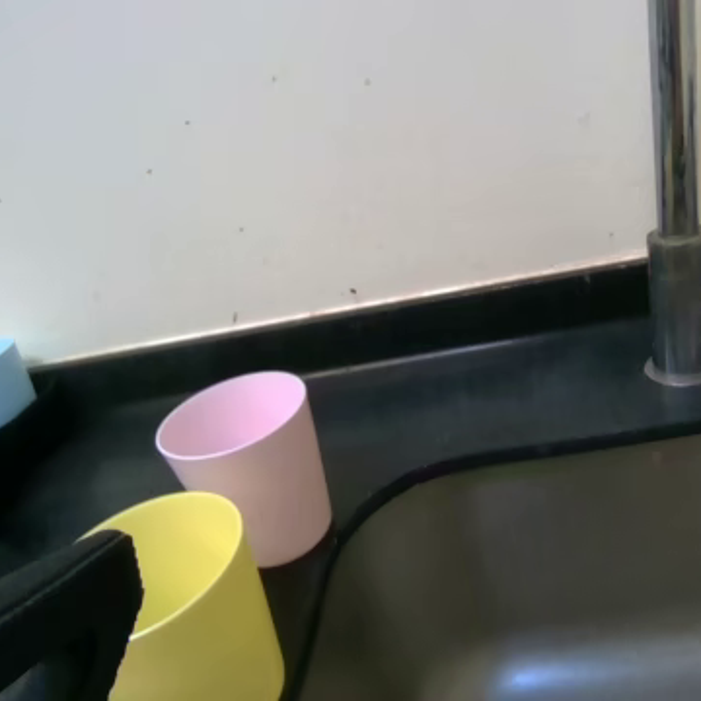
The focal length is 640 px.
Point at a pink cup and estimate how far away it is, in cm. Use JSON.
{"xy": [252, 460], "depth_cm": 29.7}
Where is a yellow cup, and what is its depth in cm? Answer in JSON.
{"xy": [201, 653], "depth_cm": 20.7}
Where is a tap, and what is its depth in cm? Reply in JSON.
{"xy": [698, 291], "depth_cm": 38.2}
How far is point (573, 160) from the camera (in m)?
0.462
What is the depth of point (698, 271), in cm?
37.7
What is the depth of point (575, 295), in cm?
49.2
